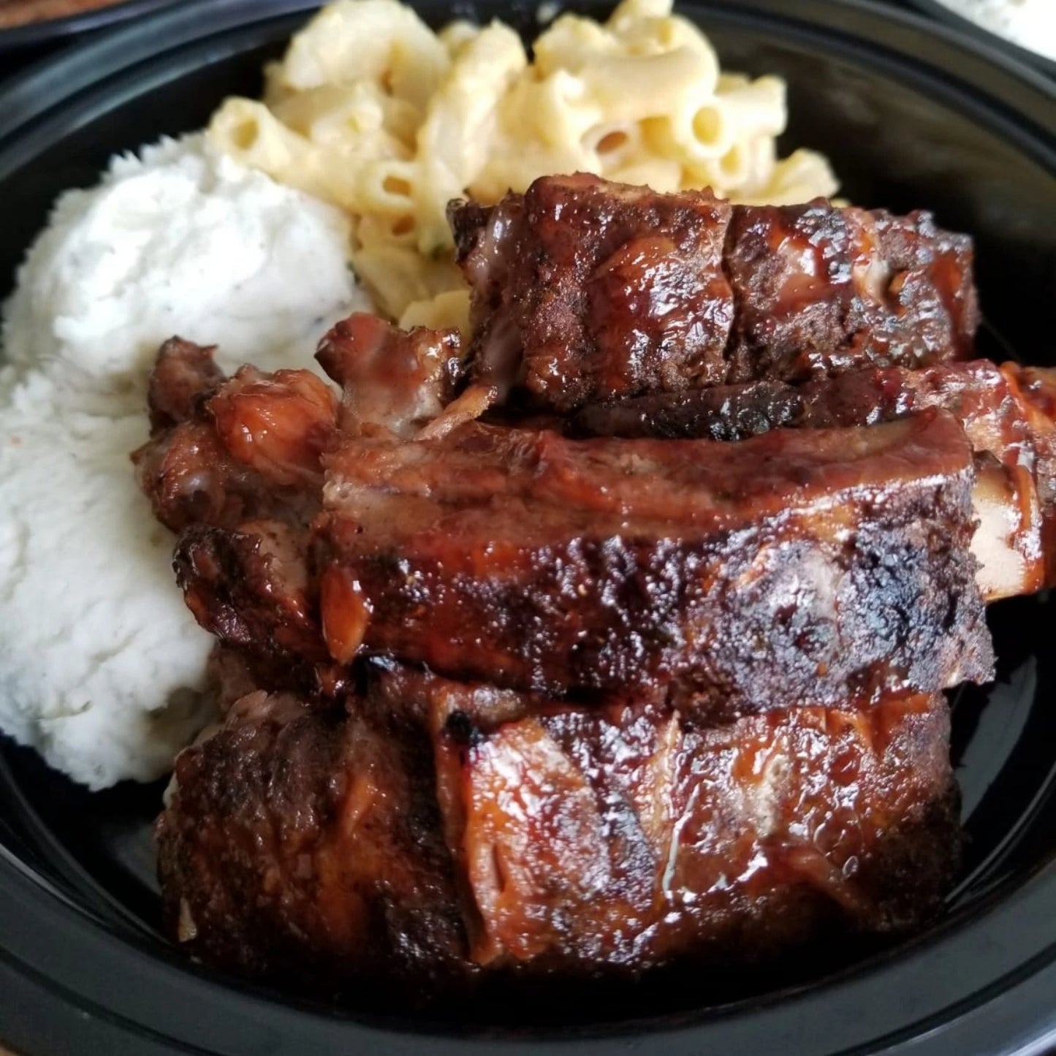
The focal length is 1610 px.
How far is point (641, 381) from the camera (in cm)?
26.7
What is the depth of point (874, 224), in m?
0.284
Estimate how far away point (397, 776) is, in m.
0.231
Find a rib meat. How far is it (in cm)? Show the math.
Pixel: (544, 834)
Endpoints: (164, 847), (956, 821)
Size in the image = sqrt((956 - 164)^2 + (847 - 821)^2) = 792 px
Actual size ≈ 11.5 cm
Depth = focal length * actual size / size in the image = 1610 * 11.5 / 792 = 23.4 cm
